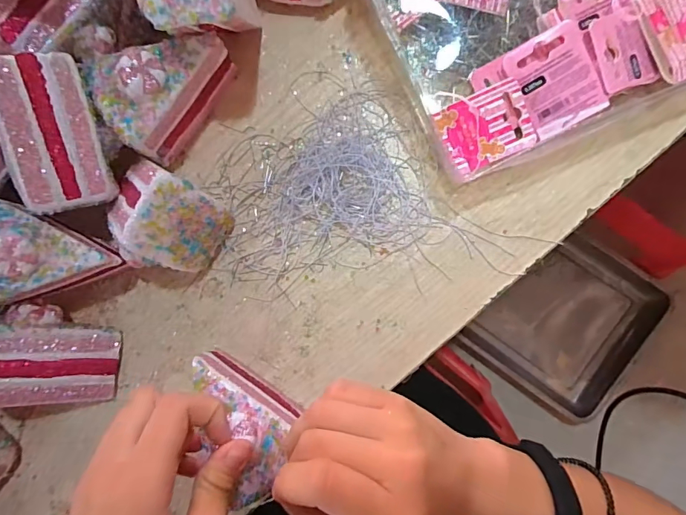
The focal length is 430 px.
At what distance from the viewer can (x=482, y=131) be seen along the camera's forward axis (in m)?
0.28

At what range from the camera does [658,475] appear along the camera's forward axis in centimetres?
93.4

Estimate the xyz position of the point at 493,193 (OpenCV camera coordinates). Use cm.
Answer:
(10.2, -4.3, 29.3)

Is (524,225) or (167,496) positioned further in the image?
(524,225)

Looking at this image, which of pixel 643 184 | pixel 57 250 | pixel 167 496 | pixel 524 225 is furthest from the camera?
pixel 643 184

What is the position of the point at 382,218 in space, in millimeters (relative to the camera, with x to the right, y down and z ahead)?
(27, -27, 294)

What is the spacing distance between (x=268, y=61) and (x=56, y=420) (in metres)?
0.30

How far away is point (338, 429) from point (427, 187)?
0.555ft

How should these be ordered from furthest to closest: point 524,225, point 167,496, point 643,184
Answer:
point 643,184 > point 524,225 > point 167,496

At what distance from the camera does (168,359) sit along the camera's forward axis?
0.30 metres

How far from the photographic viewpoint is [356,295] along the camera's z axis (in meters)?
0.29

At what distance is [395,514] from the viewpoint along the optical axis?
18.3 centimetres

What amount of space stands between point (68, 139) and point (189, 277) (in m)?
0.11

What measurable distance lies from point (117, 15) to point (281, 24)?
109 mm

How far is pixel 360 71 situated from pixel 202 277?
7.23 inches

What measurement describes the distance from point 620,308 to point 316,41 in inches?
35.04

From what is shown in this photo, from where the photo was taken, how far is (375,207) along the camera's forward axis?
29.4 centimetres

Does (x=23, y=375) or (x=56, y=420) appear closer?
(x=23, y=375)

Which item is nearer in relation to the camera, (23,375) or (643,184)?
(23,375)

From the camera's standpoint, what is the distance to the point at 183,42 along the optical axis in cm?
26.2

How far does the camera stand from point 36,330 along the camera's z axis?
0.27 metres

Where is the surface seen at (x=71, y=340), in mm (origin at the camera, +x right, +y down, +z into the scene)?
(-181, 55, 281)

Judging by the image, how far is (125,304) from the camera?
30.6 centimetres
